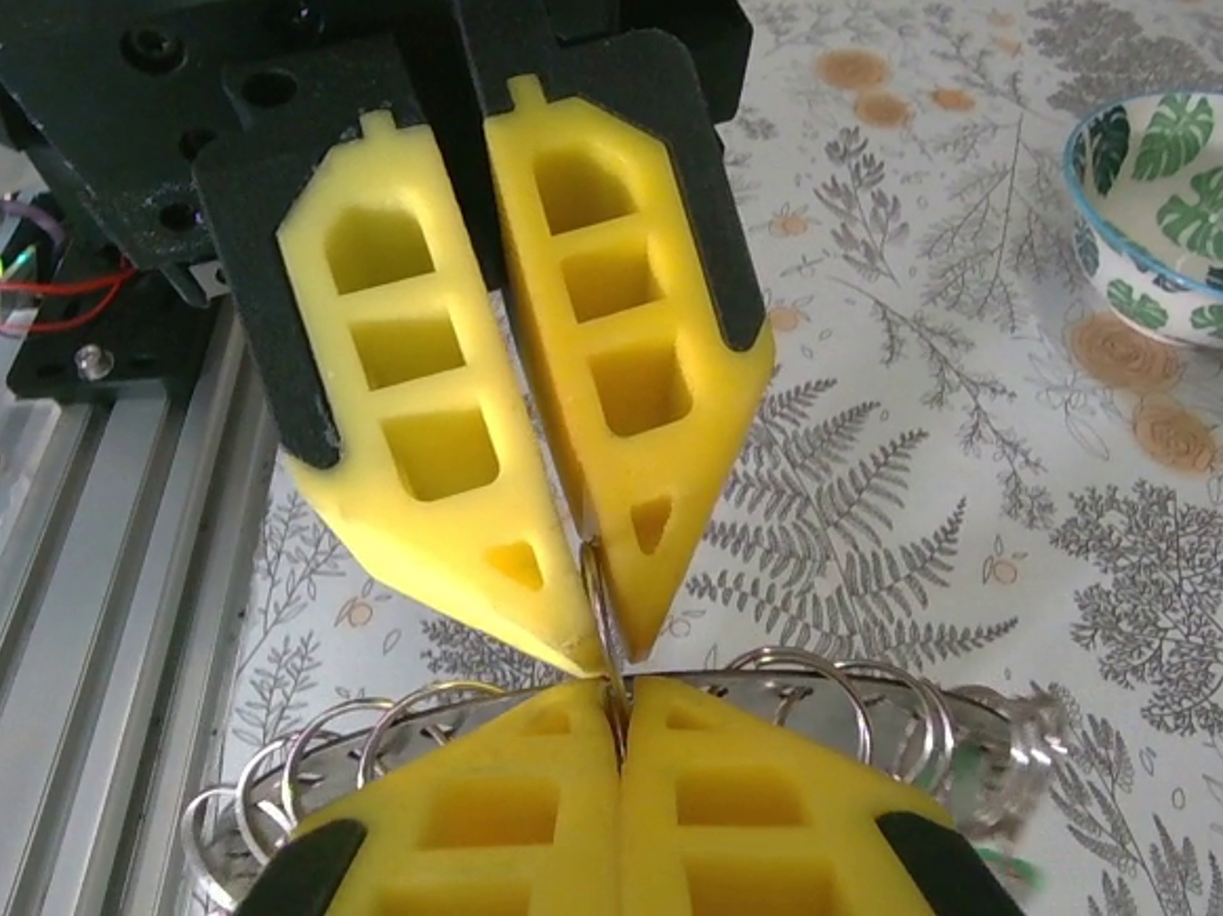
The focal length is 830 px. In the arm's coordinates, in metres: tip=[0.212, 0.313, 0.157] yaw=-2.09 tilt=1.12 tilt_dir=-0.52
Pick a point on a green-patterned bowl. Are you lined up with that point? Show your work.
Green-patterned bowl: at (1171, 173)
Going straight down, the gripper lands at: (618, 914)
Offset right in the picture ≈ 0.233 m
Offset up in the picture ≈ 0.252 m
Picture right, in the arm's axes = (cos(yaw), sin(yaw)) = (cos(-2.09), sin(-2.09)) = (-0.496, -0.868)
Picture up, in the arm's axes = (-sin(yaw), cos(yaw)) = (0.868, -0.496)
Move = offset right × picture right + offset up × picture up = 0.233 × (-0.496, -0.868) + 0.252 × (0.868, -0.496) = (0.103, -0.327) m
Target = tip + move = (0.212, 0.313) + (0.103, -0.327) = (0.315, -0.014) m
Distance to move = √(0.103² + (-0.327)²) = 0.343 m
Lined up (within 0.02 m)? 0.343 ≥ 0.02, so no
